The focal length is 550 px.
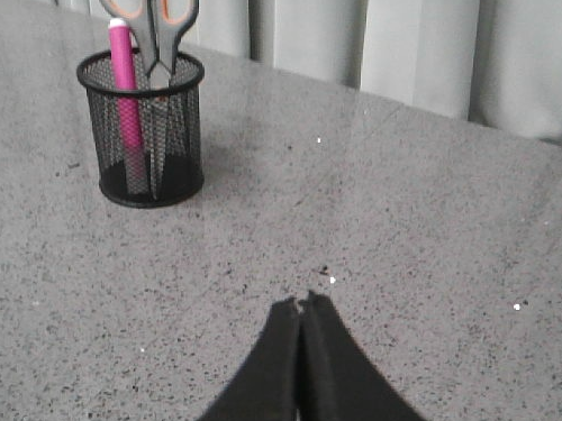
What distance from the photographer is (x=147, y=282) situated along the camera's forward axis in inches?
14.53

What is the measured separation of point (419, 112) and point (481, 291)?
280 millimetres

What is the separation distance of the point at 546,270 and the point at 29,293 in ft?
1.162

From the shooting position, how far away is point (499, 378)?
32.2 centimetres

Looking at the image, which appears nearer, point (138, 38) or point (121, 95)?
point (121, 95)

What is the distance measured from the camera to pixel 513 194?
19.07 inches

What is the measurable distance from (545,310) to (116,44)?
0.357m

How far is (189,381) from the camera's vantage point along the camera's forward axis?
12.22 inches

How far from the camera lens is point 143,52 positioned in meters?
0.423

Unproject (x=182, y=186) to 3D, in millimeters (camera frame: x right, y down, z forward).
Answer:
(-78, -19, 440)

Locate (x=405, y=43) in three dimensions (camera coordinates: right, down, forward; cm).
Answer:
(13.3, -17.9, 58.2)

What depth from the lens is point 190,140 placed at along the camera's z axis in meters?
0.433

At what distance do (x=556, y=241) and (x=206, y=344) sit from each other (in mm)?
285

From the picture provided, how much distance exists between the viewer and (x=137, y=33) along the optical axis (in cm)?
41.9

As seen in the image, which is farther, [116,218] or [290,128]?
[290,128]

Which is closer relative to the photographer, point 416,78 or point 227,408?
point 227,408

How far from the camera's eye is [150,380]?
12.19 inches

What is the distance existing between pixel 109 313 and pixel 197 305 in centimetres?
5.3

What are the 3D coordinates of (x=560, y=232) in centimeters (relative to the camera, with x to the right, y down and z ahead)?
(22.4, 1.8, 44.3)

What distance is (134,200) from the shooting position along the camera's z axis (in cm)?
42.8

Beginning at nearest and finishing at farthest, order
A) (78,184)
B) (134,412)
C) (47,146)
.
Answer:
(134,412) → (78,184) → (47,146)

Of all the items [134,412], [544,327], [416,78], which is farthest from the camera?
[416,78]

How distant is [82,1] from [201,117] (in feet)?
1.224
